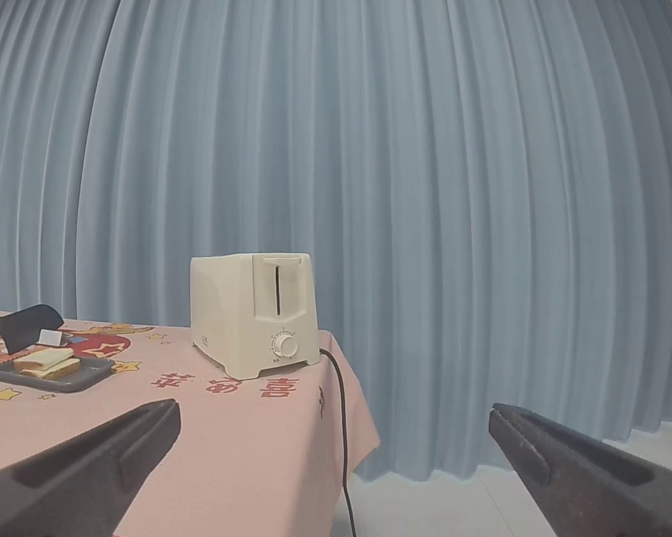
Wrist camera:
I'd like the distance from the camera to point (562, 250). In centimeters, please.
113.1 centimetres
Report the depth value at point (318, 391). In centimeters, please.
37.7 centimetres
Tell me how far it is between point (611, 434) and point (507, 347). In centimeters, please.
76.2 centimetres
How far is point (496, 166) to point (445, 476)? In centimeters, please.
123.3 centimetres
Find the distance between point (445, 476) and the camera. In centimeters, please.
119.8 centimetres
how far apart point (339, 238) and point (562, 250)
In centimeters, please.
85.7 centimetres
